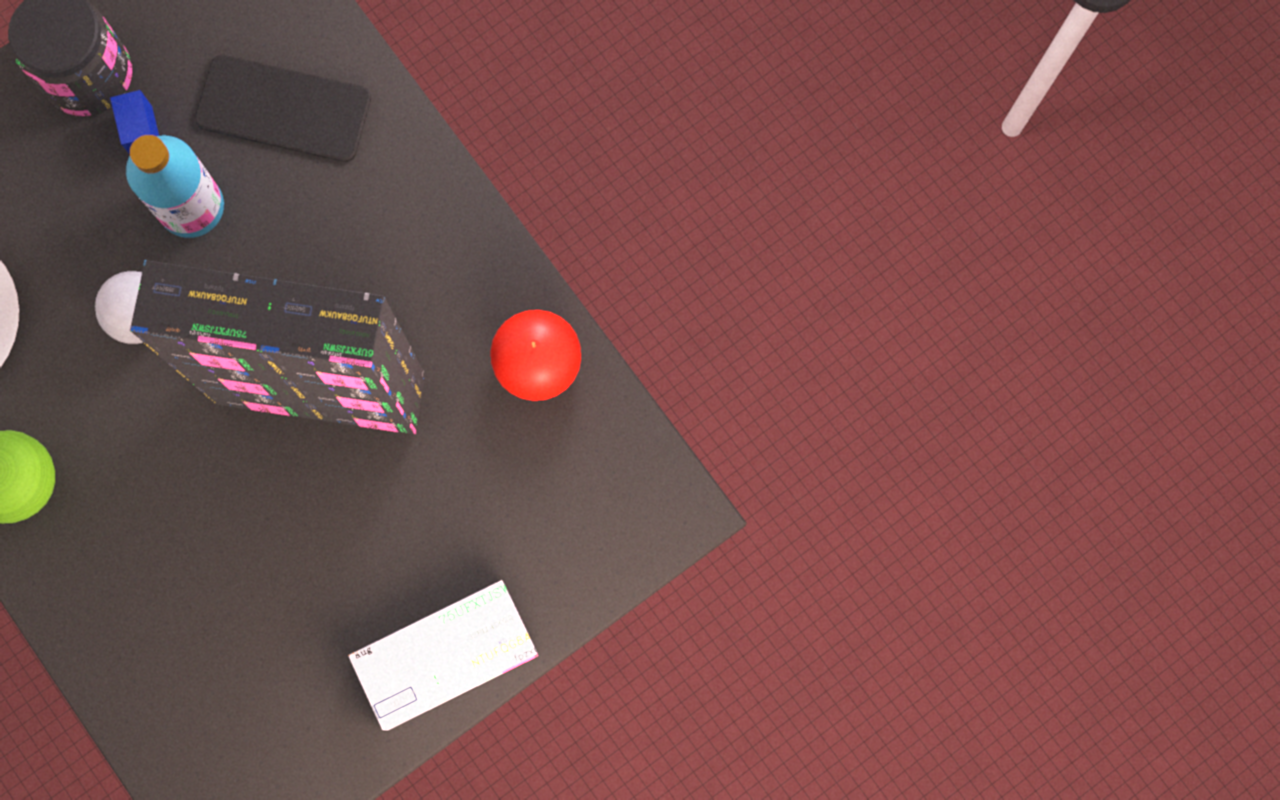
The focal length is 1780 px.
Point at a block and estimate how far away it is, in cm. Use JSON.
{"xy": [133, 117], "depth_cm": 162.1}
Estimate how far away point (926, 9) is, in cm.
251.7
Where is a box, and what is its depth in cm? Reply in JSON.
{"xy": [281, 345], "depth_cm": 132.6}
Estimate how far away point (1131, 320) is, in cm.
243.4
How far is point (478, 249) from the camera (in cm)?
164.4
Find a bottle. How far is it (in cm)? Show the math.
Position in the image: (174, 185)
Opposite edges: (147, 205), (200, 162)
Size in pixels = √((200 − 147)² + (205 − 162)²) = 68 px
Physical size ≈ 5.8 cm
Distance from the camera = focal length × physical size / size in pixels = 1780 × 5.8 / 68 = 151.8 cm
